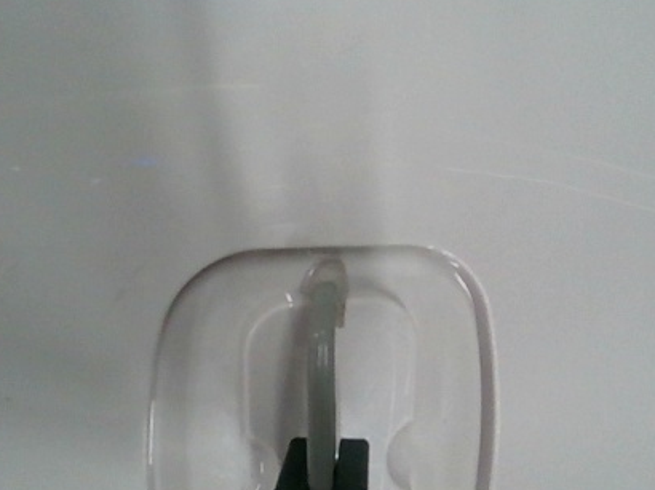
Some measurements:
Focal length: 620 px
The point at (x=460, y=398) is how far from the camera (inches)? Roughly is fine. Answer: 7 inches, roughly.
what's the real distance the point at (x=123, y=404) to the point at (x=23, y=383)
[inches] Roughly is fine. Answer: I'd say 1 inch.
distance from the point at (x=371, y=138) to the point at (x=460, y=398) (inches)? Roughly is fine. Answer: It comes to 3 inches.
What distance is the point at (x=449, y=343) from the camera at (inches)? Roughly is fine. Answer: That's 7 inches.
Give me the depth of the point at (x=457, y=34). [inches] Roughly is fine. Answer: 7 inches or so.
